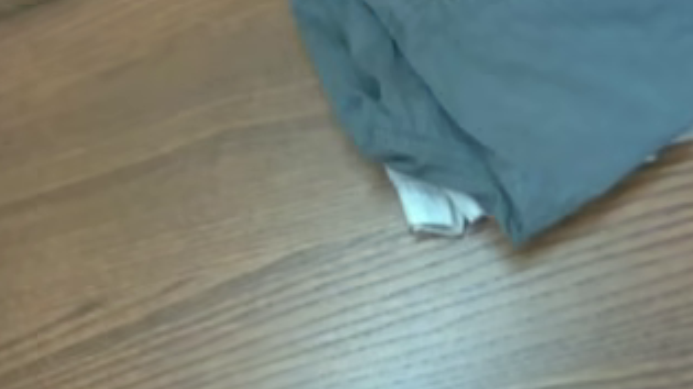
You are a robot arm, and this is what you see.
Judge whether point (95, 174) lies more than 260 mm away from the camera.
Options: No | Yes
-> Yes
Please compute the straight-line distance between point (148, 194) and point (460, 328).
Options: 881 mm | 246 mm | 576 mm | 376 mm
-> 246 mm
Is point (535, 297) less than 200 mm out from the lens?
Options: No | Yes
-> No
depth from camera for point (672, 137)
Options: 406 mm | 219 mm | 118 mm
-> 406 mm
